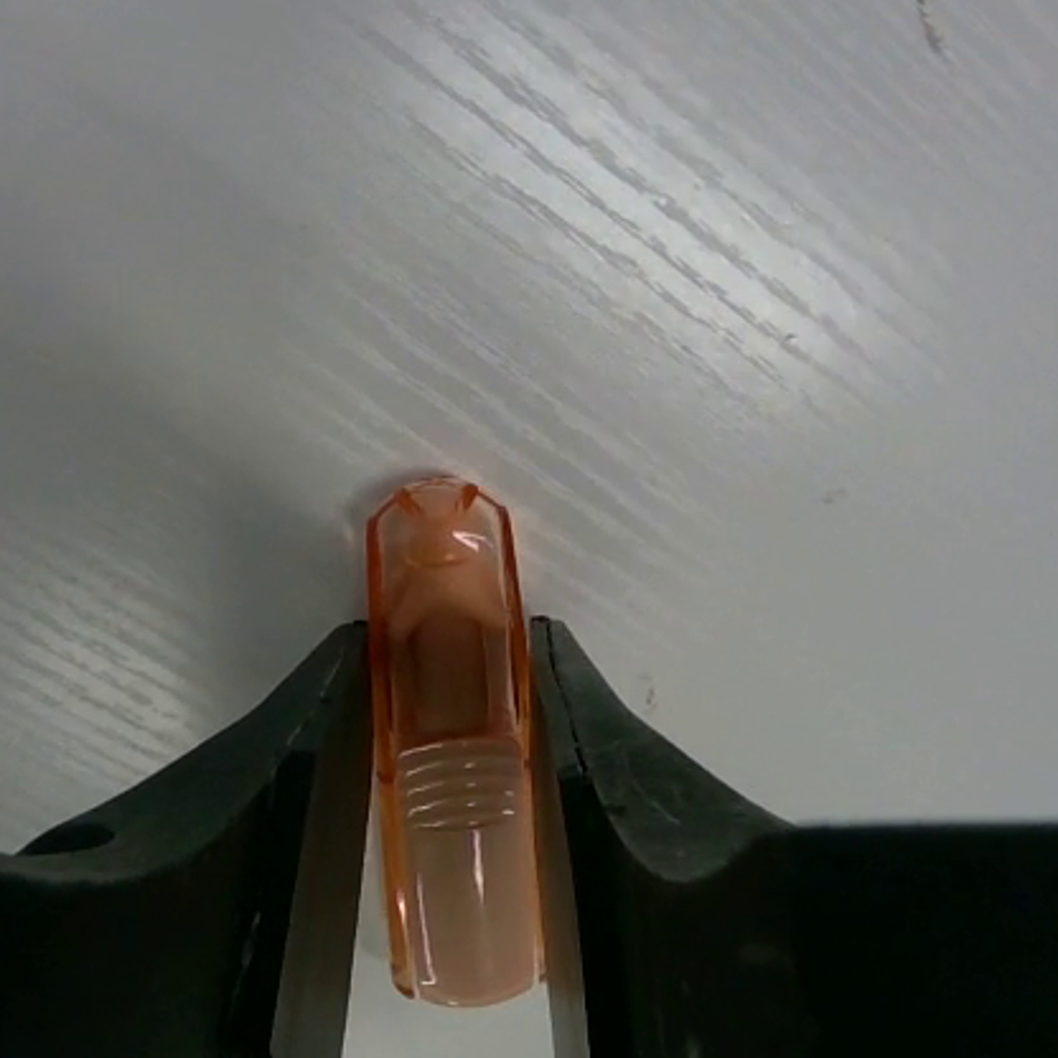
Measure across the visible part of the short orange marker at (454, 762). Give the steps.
Actual span ≈ 8.0 cm
Edges: (442, 478), (465, 1004)
Apparent span = sqrt((465 - 442)^2 + (1004 - 478)^2) = 527 px
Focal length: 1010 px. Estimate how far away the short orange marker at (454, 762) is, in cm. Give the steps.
Distance = focal length * actual span / apparent span = 1010 * 8.0 / 527 = 15.3 cm
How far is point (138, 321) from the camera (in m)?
0.13
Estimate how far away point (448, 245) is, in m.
0.14
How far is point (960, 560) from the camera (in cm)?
17.3
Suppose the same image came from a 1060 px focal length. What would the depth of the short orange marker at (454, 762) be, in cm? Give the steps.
Distance = focal length * actual span / apparent span = 1060 * 8.0 / 527 = 16.1 cm
